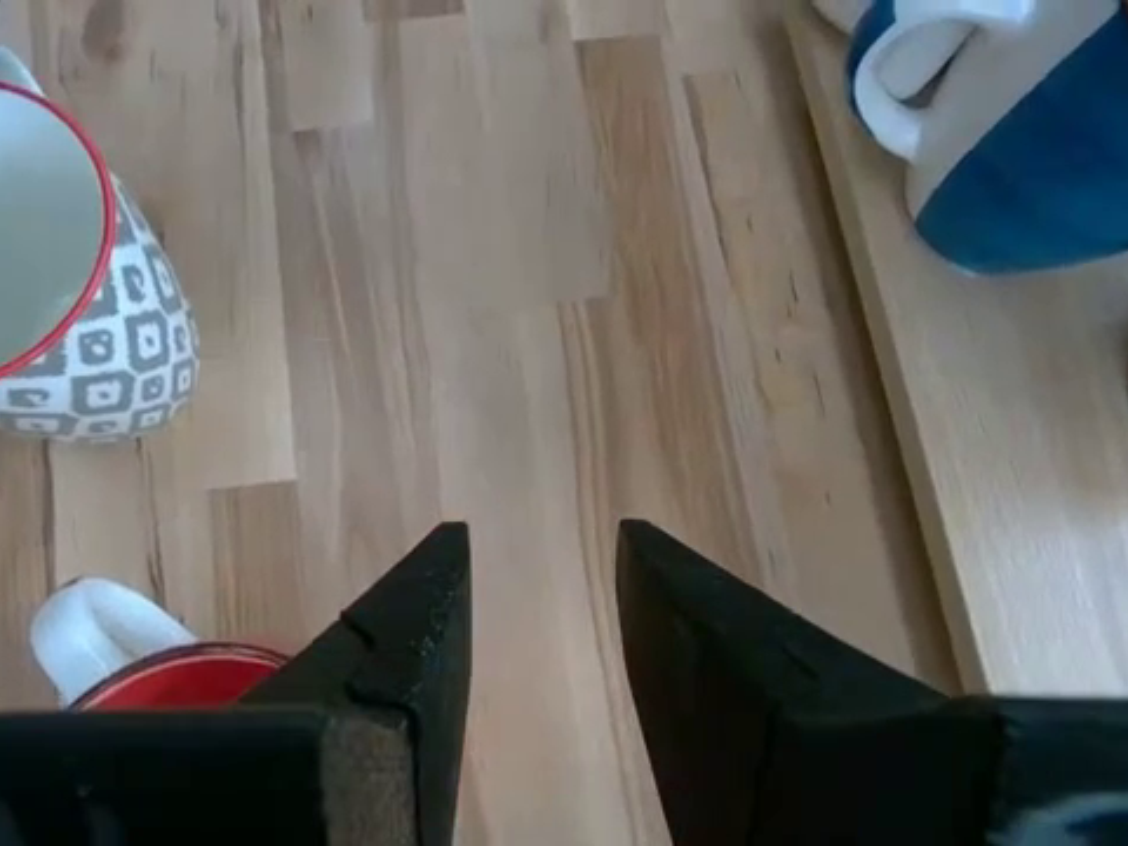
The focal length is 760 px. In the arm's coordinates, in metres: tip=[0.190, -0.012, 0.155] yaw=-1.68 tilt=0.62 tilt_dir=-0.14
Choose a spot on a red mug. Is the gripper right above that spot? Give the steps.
Red mug: pixel (170, 670)
Spot straight below the gripper: (499, 602)
Error right in the picture: about -0.076 m
Error up in the picture: about -0.018 m
Picture right, in the arm's axes = (cos(yaw), sin(yaw)) = (cos(-1.68), sin(-1.68)) = (-0.109, -0.994)
Picture up, in the arm's axes = (-sin(yaw), cos(yaw)) = (0.994, -0.109)
Move = error right * picture right + error up * picture up = -0.076 * (-0.109, -0.994) + (-0.018) * (0.994, -0.109) = (-0.010, 0.078) m
Goal = tip + move = (0.190, -0.012) + (-0.010, 0.078) = (0.180, 0.066) m
Distance to move = sqrt((-0.010)^2 + 0.078^2) = 0.079 m
Lined up (within 0.02 m)? 0.079 >= 0.02, so no
